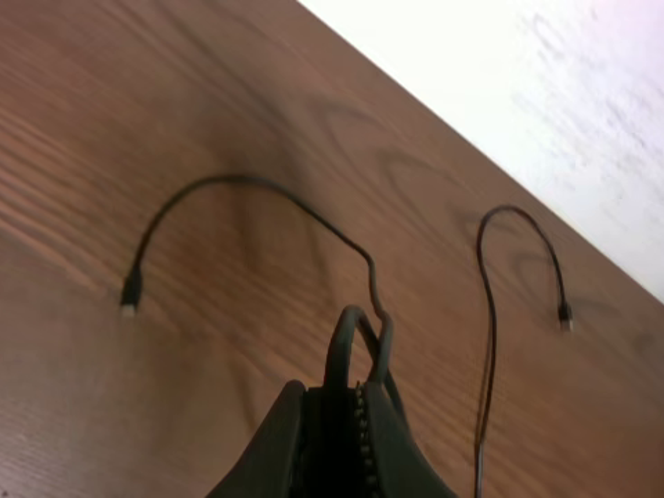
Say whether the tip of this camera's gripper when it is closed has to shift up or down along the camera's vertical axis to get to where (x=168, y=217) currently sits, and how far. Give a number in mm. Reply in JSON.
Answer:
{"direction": "up", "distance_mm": 58}

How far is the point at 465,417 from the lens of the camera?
0.436 meters

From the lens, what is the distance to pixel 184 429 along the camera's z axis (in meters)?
0.318

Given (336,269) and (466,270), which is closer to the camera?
(336,269)

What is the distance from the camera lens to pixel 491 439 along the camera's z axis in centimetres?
44.5

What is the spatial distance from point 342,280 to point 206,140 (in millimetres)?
169

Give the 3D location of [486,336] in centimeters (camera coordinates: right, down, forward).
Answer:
(16.4, 9.3, 47.6)

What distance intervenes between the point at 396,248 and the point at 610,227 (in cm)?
32.6

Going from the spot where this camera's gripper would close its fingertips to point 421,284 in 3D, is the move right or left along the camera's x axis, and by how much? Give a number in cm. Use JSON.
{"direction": "right", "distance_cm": 9.0}

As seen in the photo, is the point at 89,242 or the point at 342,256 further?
the point at 342,256

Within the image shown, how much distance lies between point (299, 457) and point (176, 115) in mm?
356

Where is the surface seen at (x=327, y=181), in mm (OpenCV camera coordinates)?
(-5, -64, 429)

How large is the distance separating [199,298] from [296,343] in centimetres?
8.7

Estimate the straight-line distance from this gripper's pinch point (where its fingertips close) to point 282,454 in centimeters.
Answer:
3.1

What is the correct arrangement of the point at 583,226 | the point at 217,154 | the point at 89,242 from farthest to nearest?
the point at 583,226, the point at 217,154, the point at 89,242

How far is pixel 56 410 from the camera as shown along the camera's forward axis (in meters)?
0.286

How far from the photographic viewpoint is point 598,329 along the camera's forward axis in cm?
57.2

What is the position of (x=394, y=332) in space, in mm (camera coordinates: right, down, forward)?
(59, 78, 422)

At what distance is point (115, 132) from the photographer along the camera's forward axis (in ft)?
1.142

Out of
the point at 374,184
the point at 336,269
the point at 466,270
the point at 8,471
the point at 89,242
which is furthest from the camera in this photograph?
the point at 466,270

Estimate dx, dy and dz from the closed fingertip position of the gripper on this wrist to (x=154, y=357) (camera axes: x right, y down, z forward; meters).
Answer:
(-0.127, 0.044, 0.225)

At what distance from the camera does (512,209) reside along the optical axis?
21.65 inches

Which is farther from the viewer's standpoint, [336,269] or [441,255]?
[441,255]

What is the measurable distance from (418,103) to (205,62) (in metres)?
0.243

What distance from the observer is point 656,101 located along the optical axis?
0.418 m

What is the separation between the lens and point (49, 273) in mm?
303

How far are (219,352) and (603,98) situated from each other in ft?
1.410
